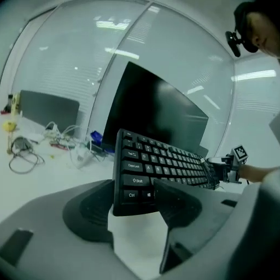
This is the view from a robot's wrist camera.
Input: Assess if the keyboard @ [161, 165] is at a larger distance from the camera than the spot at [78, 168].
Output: No
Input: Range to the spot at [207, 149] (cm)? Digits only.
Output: 67
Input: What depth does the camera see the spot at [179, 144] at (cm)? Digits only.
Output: 45
